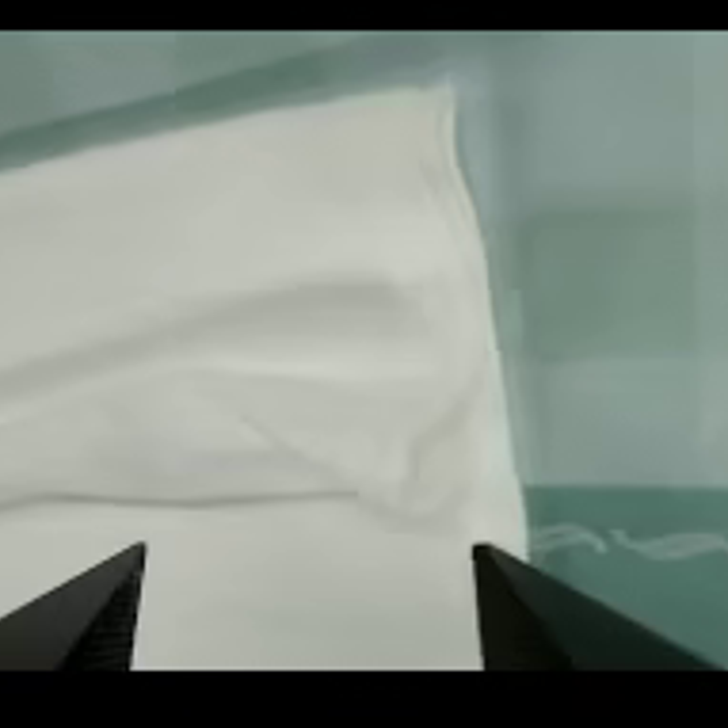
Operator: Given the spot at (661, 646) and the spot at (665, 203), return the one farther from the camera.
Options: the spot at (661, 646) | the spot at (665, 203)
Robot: the spot at (665, 203)
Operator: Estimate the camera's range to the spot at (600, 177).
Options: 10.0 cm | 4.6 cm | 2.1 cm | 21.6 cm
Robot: 21.6 cm
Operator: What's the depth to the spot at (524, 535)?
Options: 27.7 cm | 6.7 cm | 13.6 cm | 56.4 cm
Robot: 27.7 cm
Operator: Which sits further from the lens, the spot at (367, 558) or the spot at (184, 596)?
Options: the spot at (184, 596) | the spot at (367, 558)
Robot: the spot at (184, 596)
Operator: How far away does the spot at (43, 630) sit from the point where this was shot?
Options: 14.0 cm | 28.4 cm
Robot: 14.0 cm
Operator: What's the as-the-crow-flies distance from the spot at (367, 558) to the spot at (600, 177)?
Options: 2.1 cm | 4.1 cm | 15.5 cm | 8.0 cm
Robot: 15.5 cm
